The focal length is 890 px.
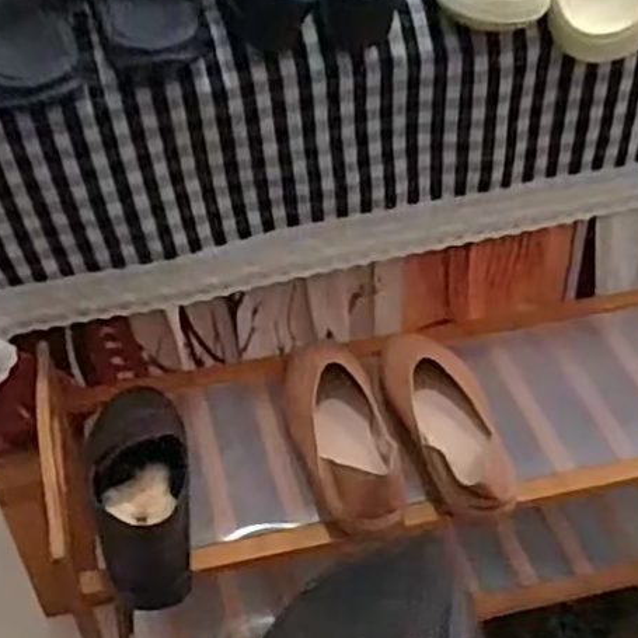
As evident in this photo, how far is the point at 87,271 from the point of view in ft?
2.67

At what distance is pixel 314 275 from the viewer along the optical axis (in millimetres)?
908

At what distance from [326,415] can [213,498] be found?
12.8 centimetres

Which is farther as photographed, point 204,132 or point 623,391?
point 623,391

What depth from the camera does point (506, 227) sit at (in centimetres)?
92.0

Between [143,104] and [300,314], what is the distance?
11.51 inches

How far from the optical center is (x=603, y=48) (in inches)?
31.79

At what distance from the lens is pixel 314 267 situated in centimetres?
87.5

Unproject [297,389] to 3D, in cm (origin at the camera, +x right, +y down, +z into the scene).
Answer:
(-2.0, 6.6, 82.6)

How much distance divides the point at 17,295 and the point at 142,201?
146 mm

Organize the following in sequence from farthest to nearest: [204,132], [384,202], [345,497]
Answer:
[384,202]
[204,132]
[345,497]

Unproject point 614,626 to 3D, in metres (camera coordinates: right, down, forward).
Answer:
(0.359, 0.371, 1.047)

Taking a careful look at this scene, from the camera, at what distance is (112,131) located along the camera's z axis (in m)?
0.76

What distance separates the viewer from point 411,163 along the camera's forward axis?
33.91 inches

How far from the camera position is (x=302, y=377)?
83.5 centimetres

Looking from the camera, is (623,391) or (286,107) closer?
(286,107)

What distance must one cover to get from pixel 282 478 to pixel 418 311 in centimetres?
28.5

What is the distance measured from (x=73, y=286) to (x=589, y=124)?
506 millimetres

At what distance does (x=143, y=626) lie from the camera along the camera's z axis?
0.89 meters

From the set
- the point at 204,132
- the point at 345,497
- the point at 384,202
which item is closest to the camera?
the point at 345,497

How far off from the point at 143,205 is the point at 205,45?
0.14m

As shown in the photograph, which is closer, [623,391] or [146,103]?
[146,103]

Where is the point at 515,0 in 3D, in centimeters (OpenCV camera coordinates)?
(15.8, -25.3, 77.7)
